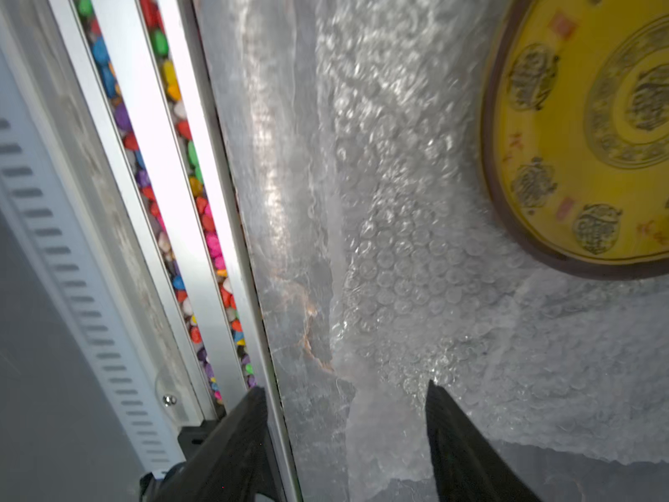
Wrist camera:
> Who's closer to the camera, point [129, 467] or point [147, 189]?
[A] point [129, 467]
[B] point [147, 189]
[B]
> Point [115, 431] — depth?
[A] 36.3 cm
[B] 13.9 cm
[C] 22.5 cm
[C]
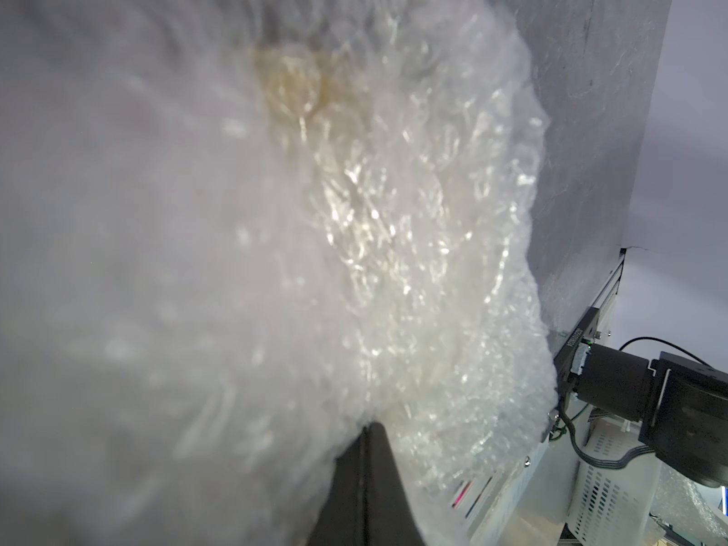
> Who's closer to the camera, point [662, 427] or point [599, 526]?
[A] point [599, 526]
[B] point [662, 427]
[B]
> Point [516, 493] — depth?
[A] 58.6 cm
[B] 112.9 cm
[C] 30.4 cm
[C]
